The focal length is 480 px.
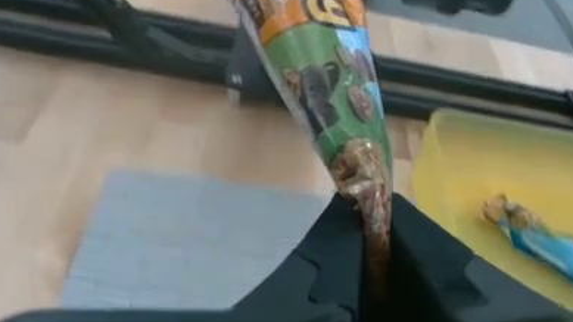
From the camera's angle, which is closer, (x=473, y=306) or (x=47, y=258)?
(x=473, y=306)

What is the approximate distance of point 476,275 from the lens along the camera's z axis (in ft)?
0.22

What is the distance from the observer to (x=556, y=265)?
1.223ft

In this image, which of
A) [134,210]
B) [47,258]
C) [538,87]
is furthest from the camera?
[538,87]

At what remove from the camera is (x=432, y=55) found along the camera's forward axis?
563mm

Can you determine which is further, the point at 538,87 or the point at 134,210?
the point at 538,87

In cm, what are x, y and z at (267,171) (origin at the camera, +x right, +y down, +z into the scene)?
(-1.5, 0.8, 40.9)

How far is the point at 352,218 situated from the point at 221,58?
392 millimetres

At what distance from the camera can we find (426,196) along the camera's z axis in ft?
1.26

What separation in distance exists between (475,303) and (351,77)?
5.2 centimetres

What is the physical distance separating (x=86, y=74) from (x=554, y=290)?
0.45 metres

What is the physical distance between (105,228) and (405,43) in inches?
15.65

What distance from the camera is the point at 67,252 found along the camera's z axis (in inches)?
13.21

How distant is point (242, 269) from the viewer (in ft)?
1.14

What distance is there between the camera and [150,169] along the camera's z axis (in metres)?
0.39

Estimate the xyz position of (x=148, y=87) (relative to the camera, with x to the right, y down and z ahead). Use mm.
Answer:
(-126, -68, 450)

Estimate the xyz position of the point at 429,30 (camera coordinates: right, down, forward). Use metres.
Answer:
(0.184, -0.168, 0.600)

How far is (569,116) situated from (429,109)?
181 mm

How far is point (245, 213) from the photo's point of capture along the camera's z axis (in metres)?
0.38

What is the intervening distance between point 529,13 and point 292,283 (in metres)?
2.90

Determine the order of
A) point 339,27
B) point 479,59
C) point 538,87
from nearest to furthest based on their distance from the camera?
point 339,27
point 538,87
point 479,59

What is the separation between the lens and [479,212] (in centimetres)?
41.5
